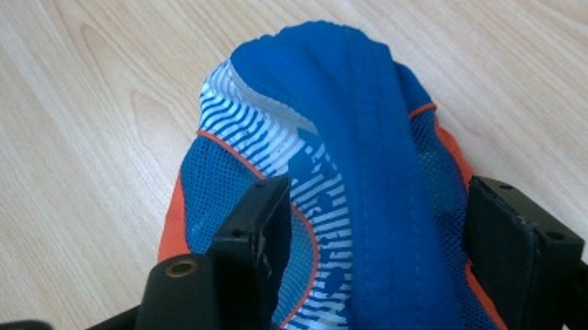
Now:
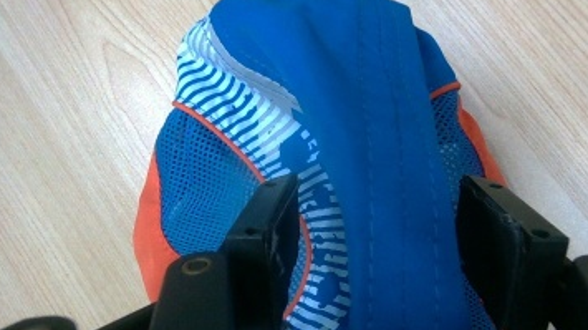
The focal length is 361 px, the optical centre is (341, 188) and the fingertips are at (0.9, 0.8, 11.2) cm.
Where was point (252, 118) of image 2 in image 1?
[264, 140]
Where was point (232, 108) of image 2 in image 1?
[247, 133]
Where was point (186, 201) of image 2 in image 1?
[208, 215]
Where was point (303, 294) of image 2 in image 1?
[313, 289]
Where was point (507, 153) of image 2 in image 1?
[485, 164]
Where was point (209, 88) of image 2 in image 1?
[227, 118]
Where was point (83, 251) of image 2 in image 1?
[108, 274]
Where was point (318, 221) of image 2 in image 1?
[323, 225]
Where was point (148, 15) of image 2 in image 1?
[170, 67]
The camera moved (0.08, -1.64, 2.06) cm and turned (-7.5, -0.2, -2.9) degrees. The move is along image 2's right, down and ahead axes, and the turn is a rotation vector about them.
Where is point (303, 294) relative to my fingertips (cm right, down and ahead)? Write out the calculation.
In image 1: (313, 289)
Lens distortion: small
Corrected for the turn = (313, 289) rotated by (7.5, 0.2, 2.9) degrees = (311, 238)
Parallax in y = 238 - 294 = -56 px
Pixels from centre = 238 - 188 = 50 px
Depth = (focal length × move down - pixels from centre × move ahead) / parallax = (361 × (-1.64) - 50 × 2.06) / (-56) = (-592.04 - 103) / (-56) = -695.04 / (-56) = 12.4 cm
Right of the camera = (x - centre x) × depth / focal length = (303 - 341) × 12.4 / 361 = -1.3 cm
Down from the camera = (y - centre y) × depth / focal length = (294 - 188) × 12.4 / 361 = 3.6 cm
Offset = (right, down, depth) - fingertips = (-1.3, 3.6, 12.4) - (0.9, 0.8, 11.2) = (-2.2, 2.8, 1.2) cm
Between the fingers? no
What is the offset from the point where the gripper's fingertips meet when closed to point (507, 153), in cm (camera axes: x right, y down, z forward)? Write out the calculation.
In image 1: (485, 164)
Lens distortion: small
Corrected for the turn = (485, 164) rotated by (7.5, 0.2, 2.9) degrees = (491, 123)
Parallax in y = 123 - 153 = -30 px
Pixels from centre = 123 - 188 = -65 px
Depth = (focal length × move down - pixels from centre × move ahead) / parallax = (361 × (-1.64) - (-65) × 2.06) / (-30) = (-592.04 - (-133.9)) / (-30) = -458.14 / (-30) = 15.3 cm
Right of the camera = (x - centre x) × depth / focal length = (507 - 341) × 15.3 / 361 = 7.0 cm
Down from the camera = (y - centre y) × depth / focal length = (153 - 188) × 15.3 / 361 = -1.5 cm
Offset = (right, down, depth) - fingertips = (7.0, -1.5, 15.3) - (0.9, 0.8, 11.2) = (6.1, -2.3, 4.1) cm
Between the fingers? no
